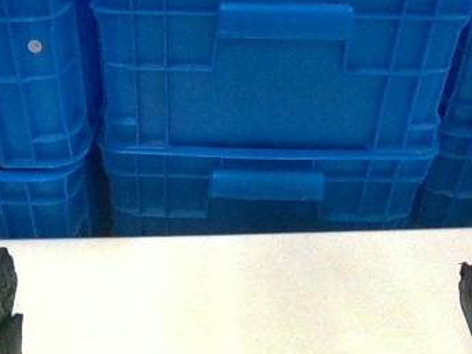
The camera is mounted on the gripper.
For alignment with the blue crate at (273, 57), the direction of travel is right.
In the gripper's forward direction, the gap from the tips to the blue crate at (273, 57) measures 13.5in.
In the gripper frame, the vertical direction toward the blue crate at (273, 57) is down.
